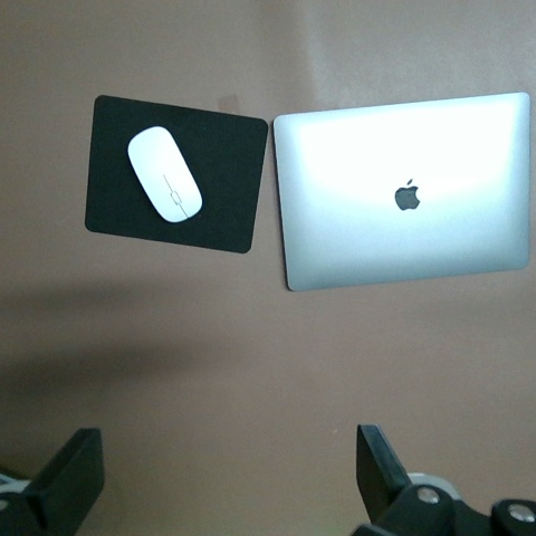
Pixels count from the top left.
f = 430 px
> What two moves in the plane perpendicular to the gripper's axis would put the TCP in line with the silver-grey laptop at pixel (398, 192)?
right: 177 mm, then up: 127 mm
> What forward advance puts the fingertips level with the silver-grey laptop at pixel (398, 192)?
368 mm
